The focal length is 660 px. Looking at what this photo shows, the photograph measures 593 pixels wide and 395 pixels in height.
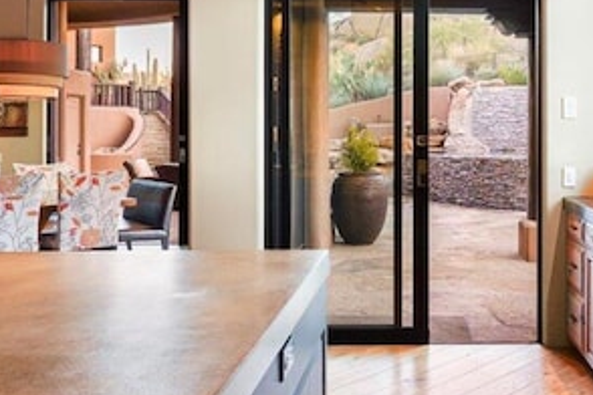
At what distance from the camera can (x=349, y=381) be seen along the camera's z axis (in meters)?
3.39

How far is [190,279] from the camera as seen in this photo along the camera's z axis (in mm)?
1601

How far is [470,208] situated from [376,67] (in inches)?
308

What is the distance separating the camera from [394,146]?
3977mm

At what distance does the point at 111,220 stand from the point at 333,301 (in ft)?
6.04

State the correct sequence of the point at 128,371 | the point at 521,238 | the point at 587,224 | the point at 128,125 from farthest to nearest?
the point at 128,125 → the point at 521,238 → the point at 587,224 → the point at 128,371

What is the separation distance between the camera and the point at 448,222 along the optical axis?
980cm

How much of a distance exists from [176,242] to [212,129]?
15.6 feet

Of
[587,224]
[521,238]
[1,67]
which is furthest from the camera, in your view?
[521,238]

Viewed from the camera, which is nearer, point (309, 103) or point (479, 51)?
point (309, 103)

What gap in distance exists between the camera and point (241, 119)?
3.92 meters

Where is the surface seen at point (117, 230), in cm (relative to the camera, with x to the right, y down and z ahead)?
(-129, 24, 536)

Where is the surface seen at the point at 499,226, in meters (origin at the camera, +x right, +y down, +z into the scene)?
(2.93, 0.43, 9.21)

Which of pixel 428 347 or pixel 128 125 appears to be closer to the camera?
pixel 428 347

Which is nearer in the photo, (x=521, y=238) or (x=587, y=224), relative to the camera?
(x=587, y=224)

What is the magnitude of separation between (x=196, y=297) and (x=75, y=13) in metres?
8.82

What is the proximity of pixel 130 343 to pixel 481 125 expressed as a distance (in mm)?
12323

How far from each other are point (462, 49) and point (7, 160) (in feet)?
30.5

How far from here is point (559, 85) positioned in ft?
11.8

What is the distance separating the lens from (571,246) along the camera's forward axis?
3.50 m

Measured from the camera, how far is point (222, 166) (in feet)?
13.0

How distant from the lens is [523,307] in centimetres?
480

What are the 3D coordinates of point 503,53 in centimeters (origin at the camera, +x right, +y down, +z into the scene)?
(439, -307, 1334)
